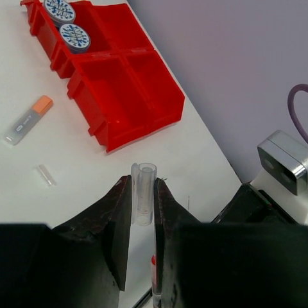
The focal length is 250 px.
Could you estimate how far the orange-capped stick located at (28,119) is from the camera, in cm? about 44.1 centimetres
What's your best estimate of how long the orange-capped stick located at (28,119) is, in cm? about 11.2 centimetres
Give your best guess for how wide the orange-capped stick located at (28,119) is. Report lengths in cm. about 2.5 centimetres
